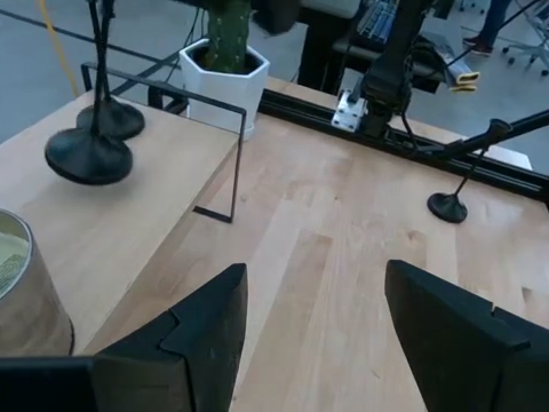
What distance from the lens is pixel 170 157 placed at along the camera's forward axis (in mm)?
382

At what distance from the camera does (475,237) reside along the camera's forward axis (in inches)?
23.59

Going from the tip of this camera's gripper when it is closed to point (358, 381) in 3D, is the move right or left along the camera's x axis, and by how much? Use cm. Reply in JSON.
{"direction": "right", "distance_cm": 7.8}

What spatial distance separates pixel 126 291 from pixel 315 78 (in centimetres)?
93.1

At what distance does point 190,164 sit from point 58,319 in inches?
8.04

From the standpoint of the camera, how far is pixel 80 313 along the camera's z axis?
246 mm

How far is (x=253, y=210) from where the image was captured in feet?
1.84

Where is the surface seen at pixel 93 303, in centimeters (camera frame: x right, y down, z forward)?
(-12.4, 6.7, 25.2)

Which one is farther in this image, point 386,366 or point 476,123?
point 476,123

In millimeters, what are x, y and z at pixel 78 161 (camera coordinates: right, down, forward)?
(-160, -36, 303)

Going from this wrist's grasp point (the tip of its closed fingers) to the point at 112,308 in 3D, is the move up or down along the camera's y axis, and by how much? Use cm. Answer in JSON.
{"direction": "down", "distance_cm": 5.0}

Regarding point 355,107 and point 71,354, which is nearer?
point 71,354

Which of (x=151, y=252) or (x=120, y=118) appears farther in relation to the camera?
(x=120, y=118)

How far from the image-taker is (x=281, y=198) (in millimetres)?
589

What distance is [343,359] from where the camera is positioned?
1.333 feet

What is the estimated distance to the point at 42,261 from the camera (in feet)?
0.63

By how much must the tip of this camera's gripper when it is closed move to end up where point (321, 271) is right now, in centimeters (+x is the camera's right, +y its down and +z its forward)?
(5.2, 6.8, 38.4)

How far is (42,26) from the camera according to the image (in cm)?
285.9

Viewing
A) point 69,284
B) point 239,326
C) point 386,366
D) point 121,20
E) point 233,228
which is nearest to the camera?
point 239,326

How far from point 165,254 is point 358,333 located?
0.832ft

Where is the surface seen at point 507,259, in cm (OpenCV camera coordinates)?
(36.7, 8.4, 57.2)

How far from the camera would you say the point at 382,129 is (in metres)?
0.74

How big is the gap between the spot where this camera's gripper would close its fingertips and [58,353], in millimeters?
180

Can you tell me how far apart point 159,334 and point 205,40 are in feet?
2.12

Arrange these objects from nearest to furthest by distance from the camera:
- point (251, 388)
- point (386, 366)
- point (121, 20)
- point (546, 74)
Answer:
1. point (251, 388)
2. point (386, 366)
3. point (121, 20)
4. point (546, 74)

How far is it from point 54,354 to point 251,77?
0.47 meters

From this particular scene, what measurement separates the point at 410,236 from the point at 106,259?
1.475 ft
